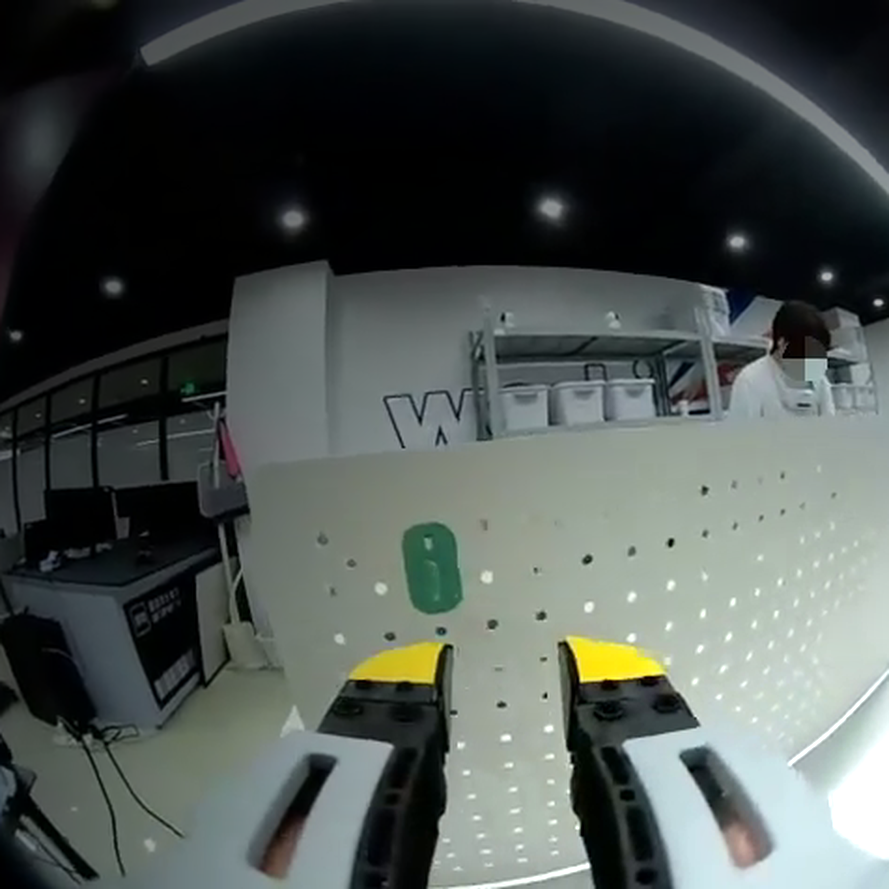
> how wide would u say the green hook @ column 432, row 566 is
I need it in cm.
2.6
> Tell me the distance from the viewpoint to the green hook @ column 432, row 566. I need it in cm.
18.0
